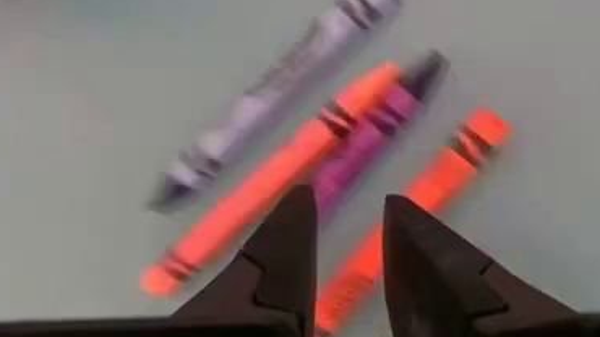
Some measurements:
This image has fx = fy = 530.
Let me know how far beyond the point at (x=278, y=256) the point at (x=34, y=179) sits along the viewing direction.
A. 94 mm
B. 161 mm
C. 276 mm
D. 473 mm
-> A
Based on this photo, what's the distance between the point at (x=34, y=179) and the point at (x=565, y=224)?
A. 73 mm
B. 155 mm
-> B
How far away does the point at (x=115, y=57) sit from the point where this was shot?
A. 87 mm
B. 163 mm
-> B
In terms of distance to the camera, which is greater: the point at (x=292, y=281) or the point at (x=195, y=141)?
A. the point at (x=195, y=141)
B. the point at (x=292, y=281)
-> A
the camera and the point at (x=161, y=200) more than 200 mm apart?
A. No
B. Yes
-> A
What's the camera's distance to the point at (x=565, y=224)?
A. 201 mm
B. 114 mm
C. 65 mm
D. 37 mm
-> B
